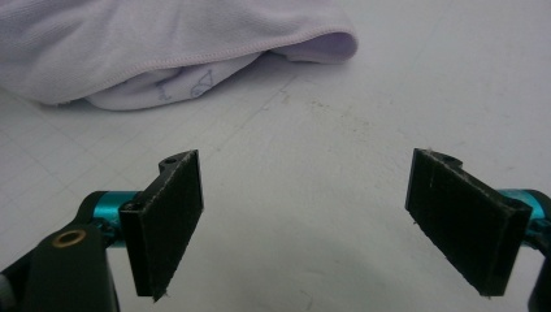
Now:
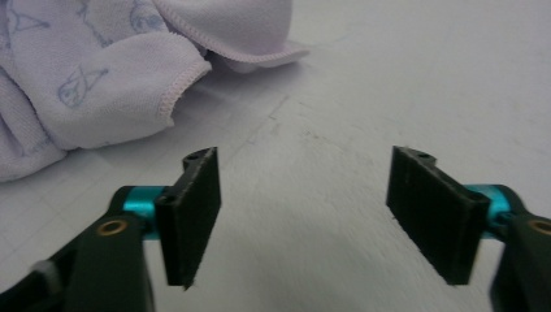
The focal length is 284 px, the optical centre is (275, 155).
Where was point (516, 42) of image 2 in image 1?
[486, 36]
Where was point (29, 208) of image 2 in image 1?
[77, 155]
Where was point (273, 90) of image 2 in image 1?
[282, 70]
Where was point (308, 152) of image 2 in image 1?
[313, 114]
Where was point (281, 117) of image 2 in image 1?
[289, 90]
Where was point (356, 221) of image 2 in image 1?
[353, 161]
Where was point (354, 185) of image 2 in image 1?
[351, 136]
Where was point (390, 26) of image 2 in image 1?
[381, 24]
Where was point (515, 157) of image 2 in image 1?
[481, 117]
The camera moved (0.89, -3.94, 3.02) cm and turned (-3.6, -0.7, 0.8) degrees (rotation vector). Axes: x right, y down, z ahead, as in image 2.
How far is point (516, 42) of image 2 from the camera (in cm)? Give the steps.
Same point in image 1: (486, 36)
Lens distortion: small
Without the rotation = (486, 36) rotated by (3.6, 0.7, -0.8) degrees = (496, 10)
Disparity in y = 10 - 42 = -32 px
Pixels from centre = 10 - 155 = -145 px
Depth = (focal length * move down - pixels from centre * move ahead) / disparity = (284 * (-3.94) - (-145) * 3.02) / (-32) = (-1118.96 - (-437.9)) / (-32) = -681.06 / (-32) = 21.3 cm
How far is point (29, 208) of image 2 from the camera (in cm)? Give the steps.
Same point in image 1: (77, 155)
Lens distortion: small
Without the rotation = (77, 155) rotated by (3.6, 0.7, -0.8) degrees = (82, 140)
Disparity in y = 140 - 208 = -68 px
Pixels from centre = 140 - 155 = -15 px
Depth = (focal length * move down - pixels from centre * move ahead) / disparity = (284 * (-3.94) - (-15) * 3.02) / (-68) = (-1118.96 - (-45.3)) / (-68) = -1073.66 / (-68) = 15.8 cm
